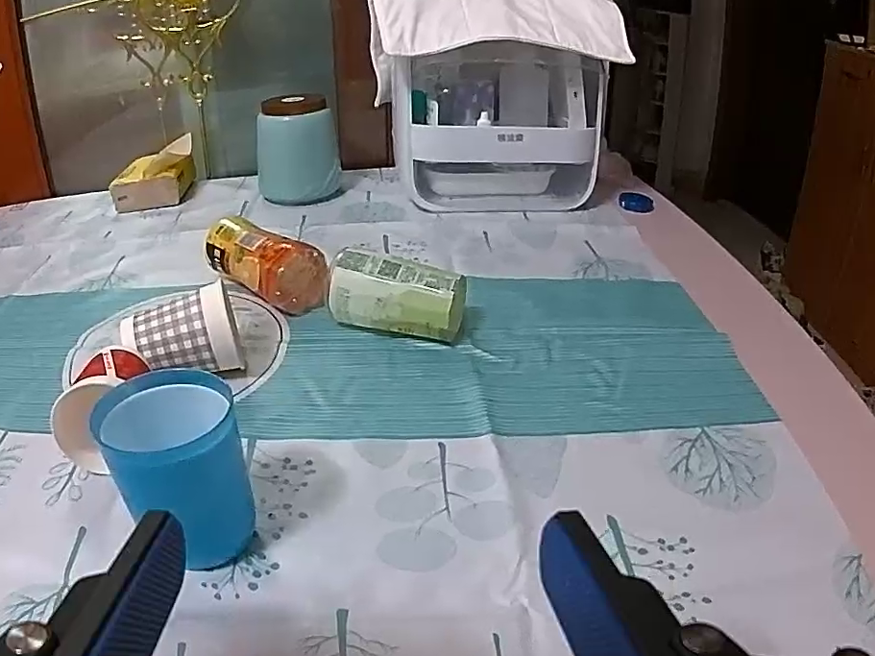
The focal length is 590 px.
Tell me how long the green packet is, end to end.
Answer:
Somewhere around 11.0 cm.
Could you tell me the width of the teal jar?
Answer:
Just about 10.7 cm.
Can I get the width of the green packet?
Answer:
Just about 6.0 cm.
